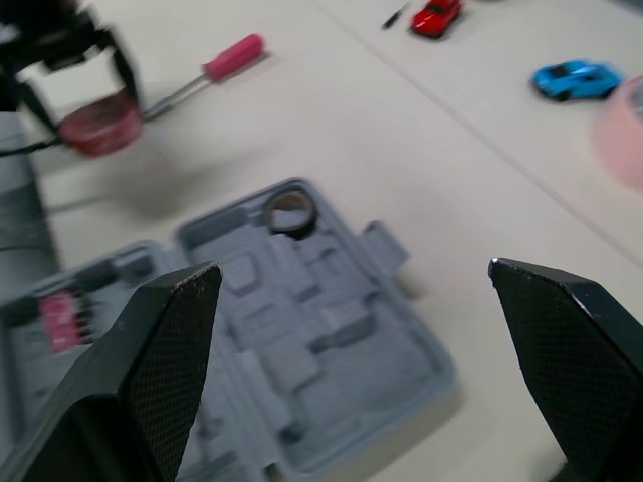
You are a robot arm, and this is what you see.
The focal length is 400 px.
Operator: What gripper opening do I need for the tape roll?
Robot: Around 1.6 inches.
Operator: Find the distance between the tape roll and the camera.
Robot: Around 12.7 inches.
